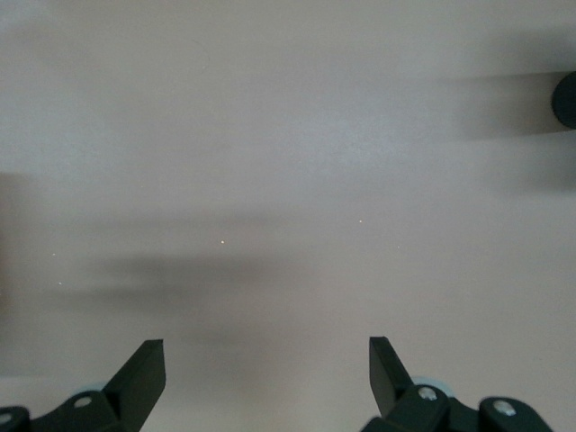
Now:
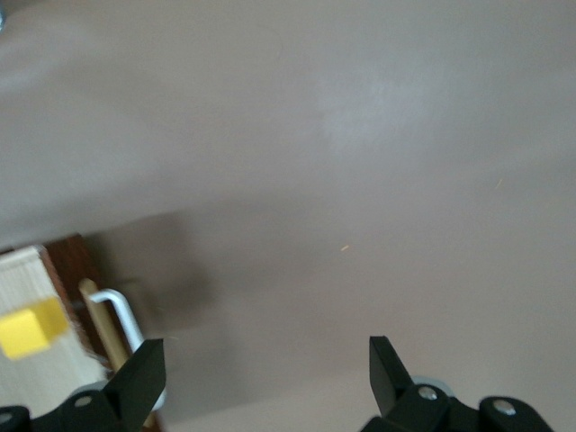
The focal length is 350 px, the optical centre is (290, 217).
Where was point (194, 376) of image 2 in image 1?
[67, 320]
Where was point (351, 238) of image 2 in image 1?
[228, 236]
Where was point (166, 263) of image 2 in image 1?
[69, 215]
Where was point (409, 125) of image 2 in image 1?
[297, 156]
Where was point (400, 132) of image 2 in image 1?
[288, 159]
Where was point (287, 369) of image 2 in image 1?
[149, 334]
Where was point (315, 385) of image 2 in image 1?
[169, 355]
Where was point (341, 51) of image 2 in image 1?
[256, 81]
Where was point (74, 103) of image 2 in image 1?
[24, 59]
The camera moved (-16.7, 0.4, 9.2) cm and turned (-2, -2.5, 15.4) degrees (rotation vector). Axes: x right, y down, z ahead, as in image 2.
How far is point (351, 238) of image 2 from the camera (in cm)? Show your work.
Same point in image 1: (228, 236)
Lens distortion: small
With the camera's turn undone = (228, 236) rotated by (2, 2.5, -15.4) degrees = (249, 237)
Disparity in x = 249 − 351 = -102 px
Pixels from centre = 249 − 290 = -41 px
Depth = (focal length × move right − pixels from centre × move ahead) / disparity = (350 × (-16.7) − (-41) × 9.2) / (-102) = (-5845 − (-377.2)) / (-102) = -5467.8 / (-102) = 53.6 cm
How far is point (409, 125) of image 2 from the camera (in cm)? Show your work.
Same point in image 1: (297, 156)
Lens distortion: small
With the camera's turn undone = (297, 156) rotated by (2, 2.5, -15.4) degrees = (294, 142)
Disparity in x = 294 − 409 = -115 px
Pixels from centre = 294 − 290 = 4 px
Depth = (focal length × move right − pixels from centre × move ahead) / disparity = (350 × (-16.7) − 4 × 9.2) / (-115) = (-5845 − 36.8) / (-115) = -5881.8 / (-115) = 51.1 cm
